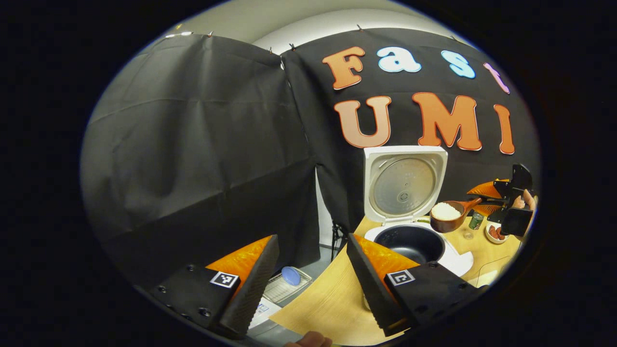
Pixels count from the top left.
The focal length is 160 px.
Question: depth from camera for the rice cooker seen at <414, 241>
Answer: 35.3 cm

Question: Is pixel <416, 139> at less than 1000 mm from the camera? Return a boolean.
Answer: True

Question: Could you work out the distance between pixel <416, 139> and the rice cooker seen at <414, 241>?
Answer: 52.3 cm

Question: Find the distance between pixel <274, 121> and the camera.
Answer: 76.4 cm

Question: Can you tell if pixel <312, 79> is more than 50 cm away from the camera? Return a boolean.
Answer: True

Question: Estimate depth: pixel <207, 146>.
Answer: 44.8 cm

